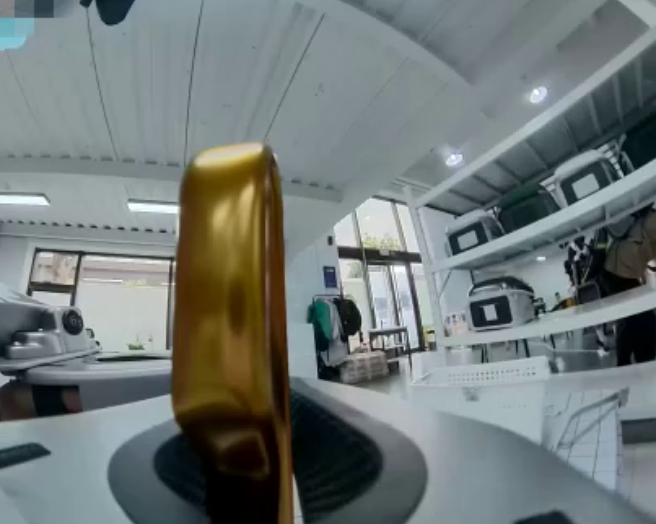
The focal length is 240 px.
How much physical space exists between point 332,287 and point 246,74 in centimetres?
371.4

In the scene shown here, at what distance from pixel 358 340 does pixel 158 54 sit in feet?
15.274

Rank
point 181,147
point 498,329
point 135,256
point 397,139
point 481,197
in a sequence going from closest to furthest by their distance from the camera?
point 498,329, point 481,197, point 181,147, point 397,139, point 135,256

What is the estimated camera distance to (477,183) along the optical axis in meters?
1.376

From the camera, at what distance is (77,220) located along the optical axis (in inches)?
95.48

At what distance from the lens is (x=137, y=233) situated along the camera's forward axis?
3091 millimetres

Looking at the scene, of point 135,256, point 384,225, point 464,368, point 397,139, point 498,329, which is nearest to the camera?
point 464,368

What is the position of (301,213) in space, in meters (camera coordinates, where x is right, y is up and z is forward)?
(-0.369, 0.701, 3.533)

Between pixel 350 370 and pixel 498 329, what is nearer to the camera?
pixel 498 329

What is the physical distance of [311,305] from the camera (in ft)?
14.130

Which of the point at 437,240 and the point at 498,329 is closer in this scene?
the point at 498,329

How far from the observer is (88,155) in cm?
151.3

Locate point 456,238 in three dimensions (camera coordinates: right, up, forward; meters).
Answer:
(0.747, 0.130, 1.391)

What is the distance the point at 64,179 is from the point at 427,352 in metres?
6.108

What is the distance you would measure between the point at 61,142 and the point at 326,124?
2.446m

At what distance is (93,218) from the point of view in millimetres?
2507

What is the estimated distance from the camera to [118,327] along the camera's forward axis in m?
2.774

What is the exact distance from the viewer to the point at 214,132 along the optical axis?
1.785m

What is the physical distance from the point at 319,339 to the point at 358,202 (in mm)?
2312

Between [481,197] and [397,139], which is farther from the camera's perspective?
[397,139]

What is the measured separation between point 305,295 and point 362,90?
10.875 feet

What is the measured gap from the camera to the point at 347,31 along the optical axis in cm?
121.3

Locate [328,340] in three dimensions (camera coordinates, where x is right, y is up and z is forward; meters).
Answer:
(0.021, -1.294, 3.986)
